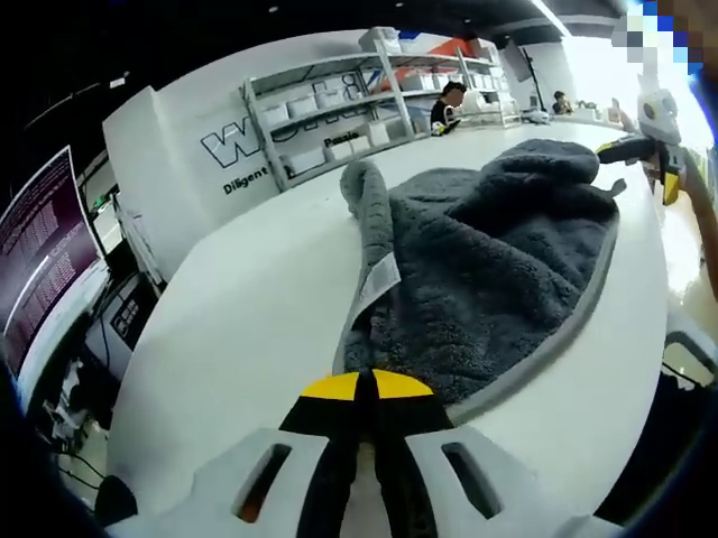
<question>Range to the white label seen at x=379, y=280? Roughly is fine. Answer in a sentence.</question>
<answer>The camera sees the white label seen at x=379, y=280 at a depth of 15 cm.</answer>
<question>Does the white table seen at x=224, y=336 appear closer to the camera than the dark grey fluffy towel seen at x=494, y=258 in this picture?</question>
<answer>No</answer>
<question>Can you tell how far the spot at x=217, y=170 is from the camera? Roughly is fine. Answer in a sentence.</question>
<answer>The spot at x=217, y=170 has a depth from the camera of 203 cm.</answer>
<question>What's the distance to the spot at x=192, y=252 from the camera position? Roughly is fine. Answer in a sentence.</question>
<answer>The spot at x=192, y=252 is at a depth of 73 cm.</answer>
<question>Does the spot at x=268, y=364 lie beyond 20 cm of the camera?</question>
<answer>No</answer>
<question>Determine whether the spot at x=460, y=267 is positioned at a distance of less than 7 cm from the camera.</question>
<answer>No</answer>
